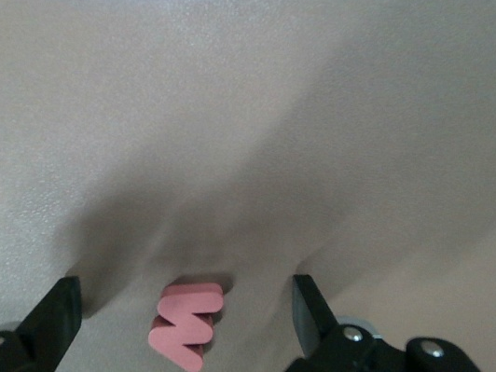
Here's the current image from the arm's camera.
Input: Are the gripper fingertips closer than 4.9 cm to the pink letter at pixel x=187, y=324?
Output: Yes.
